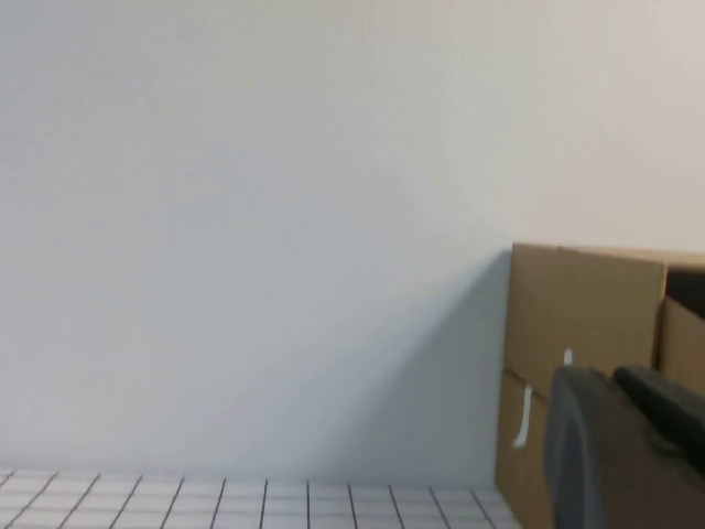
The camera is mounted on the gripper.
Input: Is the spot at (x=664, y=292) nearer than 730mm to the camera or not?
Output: yes
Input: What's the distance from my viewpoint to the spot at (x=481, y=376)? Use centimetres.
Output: 71.7cm
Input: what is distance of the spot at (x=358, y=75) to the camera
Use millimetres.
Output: 668mm
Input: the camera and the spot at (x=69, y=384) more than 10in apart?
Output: yes
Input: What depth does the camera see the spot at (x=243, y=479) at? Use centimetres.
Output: 71.8cm
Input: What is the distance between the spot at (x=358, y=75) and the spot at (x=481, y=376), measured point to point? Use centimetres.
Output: 33.8cm
